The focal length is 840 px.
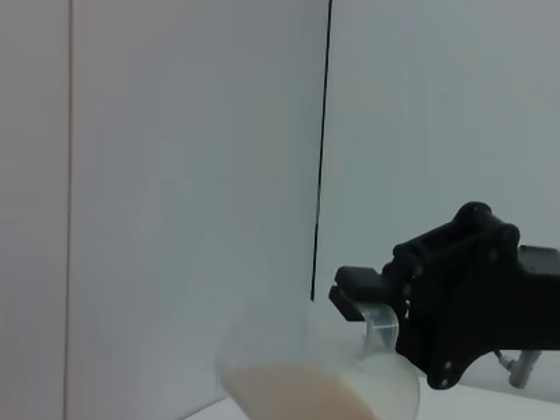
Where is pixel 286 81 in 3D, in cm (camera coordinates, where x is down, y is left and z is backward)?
(-13.0, -0.6, -86.1)

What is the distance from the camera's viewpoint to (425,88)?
2.928 feet

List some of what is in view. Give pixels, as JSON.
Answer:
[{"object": "tipped cup", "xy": [341, 355]}]

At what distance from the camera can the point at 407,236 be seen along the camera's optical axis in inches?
35.95

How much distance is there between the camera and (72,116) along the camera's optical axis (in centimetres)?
58.9

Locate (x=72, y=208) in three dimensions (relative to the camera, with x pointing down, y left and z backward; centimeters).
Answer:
(-0.1, 14.6, -59.8)

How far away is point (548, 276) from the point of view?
1.370 ft

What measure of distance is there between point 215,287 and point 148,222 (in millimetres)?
127

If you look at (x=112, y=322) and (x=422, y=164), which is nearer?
(x=112, y=322)

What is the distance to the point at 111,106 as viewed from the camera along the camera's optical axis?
62.4cm

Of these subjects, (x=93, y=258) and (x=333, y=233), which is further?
(x=333, y=233)

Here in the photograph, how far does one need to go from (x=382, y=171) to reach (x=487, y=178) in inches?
4.52

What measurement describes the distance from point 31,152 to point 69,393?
18.1 centimetres

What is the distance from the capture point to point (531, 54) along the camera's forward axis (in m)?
0.84

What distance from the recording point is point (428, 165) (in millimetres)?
897

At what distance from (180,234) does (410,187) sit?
29.9cm

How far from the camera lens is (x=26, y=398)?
57.6 centimetres

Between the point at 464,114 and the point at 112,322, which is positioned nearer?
the point at 112,322
